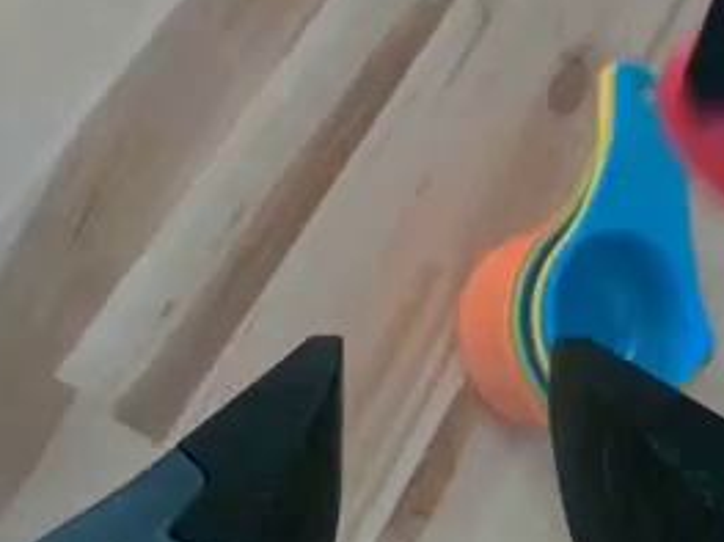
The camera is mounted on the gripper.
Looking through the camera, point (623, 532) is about 8.3 cm away.
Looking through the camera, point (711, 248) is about 41.4 cm away.
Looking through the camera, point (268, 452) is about 7.4 cm away.
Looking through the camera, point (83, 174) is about 31.8 cm away.
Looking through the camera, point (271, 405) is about 8.4 cm away.
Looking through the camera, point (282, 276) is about 34.0 cm away.
